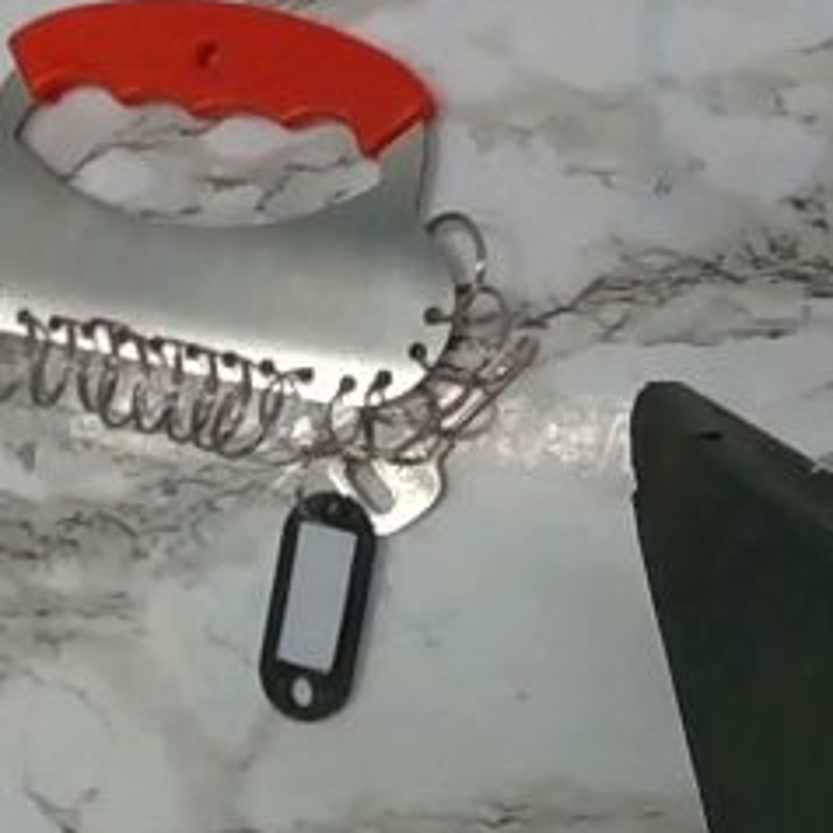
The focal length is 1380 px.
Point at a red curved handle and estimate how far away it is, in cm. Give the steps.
Location: (197, 54)
Endpoints: (215, 115), (234, 5)
Span in pixels = sqrt((234 - 215)^2 + (115 - 5)^2) = 112 px
Real span ≈ 2.7 cm
Distance from the camera = focal length * real span / span in pixels = 1380 * 2.7 / 112 = 33.3 cm
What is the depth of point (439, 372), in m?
0.297
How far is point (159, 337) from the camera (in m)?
0.329
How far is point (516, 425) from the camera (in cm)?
28.8
